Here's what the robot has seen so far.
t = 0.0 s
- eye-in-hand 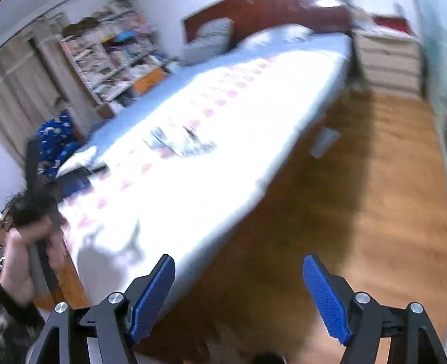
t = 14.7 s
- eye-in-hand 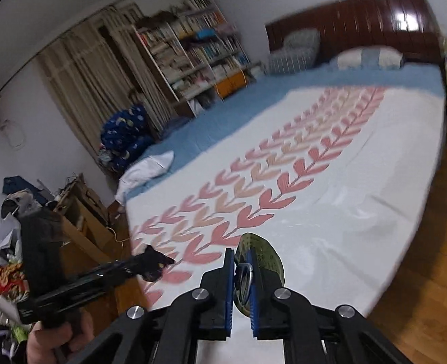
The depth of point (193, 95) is 204.0 cm.
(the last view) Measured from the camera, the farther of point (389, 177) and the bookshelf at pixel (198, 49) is the bookshelf at pixel (198, 49).
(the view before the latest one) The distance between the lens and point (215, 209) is 29.8 cm.
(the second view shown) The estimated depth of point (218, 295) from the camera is 7.8 cm.
